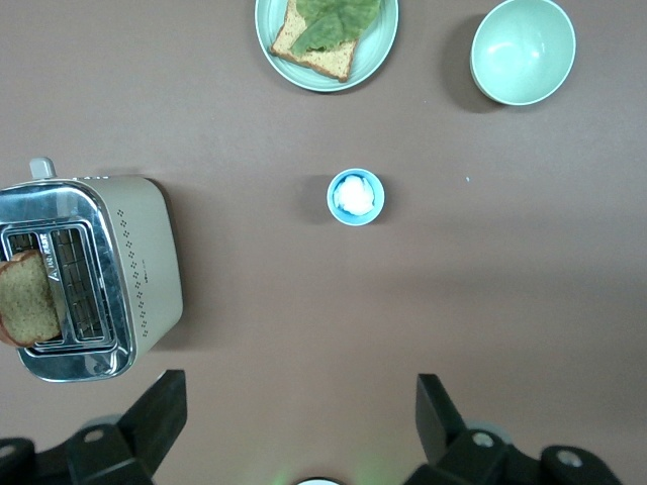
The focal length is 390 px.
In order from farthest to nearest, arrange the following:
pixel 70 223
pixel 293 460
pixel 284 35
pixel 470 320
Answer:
pixel 293 460
pixel 470 320
pixel 284 35
pixel 70 223

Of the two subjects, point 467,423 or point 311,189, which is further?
point 467,423

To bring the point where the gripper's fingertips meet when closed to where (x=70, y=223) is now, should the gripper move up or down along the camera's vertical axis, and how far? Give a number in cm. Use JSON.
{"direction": "up", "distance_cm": 8.9}

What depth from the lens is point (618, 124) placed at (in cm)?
57.0

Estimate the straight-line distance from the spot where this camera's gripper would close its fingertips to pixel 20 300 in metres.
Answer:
0.44

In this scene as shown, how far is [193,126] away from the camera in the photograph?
1.941 ft

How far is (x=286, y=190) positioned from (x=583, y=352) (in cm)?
55.2

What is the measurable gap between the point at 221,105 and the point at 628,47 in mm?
587

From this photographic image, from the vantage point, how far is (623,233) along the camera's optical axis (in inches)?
23.64

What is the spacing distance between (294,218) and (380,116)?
20.1cm

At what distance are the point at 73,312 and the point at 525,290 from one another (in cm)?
64.7

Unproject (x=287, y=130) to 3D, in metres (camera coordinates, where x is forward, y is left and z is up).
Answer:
(0.589, 0.059, 0.175)

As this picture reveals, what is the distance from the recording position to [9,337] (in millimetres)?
440

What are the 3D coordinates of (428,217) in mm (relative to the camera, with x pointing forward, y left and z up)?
(608, -157, 45)

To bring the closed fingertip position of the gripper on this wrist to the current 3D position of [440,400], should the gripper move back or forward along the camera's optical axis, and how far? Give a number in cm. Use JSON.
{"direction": "back", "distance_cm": 3.7}

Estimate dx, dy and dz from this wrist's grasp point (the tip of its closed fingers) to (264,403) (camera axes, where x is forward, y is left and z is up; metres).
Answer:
(0.515, 0.098, -0.211)

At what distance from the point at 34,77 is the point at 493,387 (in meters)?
0.88

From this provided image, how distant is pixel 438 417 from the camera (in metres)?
0.12

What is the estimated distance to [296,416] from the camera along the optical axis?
682 mm

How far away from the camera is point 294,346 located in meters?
0.66

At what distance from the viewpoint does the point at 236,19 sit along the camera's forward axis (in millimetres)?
561

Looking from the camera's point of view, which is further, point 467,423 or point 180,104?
point 467,423

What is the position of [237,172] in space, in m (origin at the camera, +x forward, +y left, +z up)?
(0.603, 0.138, 0.115)

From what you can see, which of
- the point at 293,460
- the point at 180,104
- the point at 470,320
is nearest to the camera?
the point at 180,104

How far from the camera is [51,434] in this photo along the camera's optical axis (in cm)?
70.4

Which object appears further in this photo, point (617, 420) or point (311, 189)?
point (617, 420)

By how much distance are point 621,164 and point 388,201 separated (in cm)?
35.0
